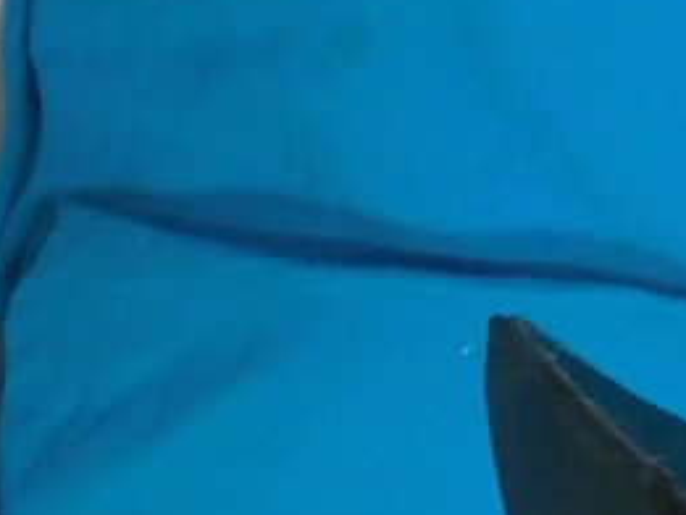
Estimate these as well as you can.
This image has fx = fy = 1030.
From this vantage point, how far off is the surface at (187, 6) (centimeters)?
20.1 centimeters
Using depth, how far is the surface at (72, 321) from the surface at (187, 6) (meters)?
0.071 meters
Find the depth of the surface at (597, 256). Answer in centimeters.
30.4 centimeters
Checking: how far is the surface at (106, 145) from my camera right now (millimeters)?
204 millimeters
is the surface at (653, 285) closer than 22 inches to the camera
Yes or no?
yes
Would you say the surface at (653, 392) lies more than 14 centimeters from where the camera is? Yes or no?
yes
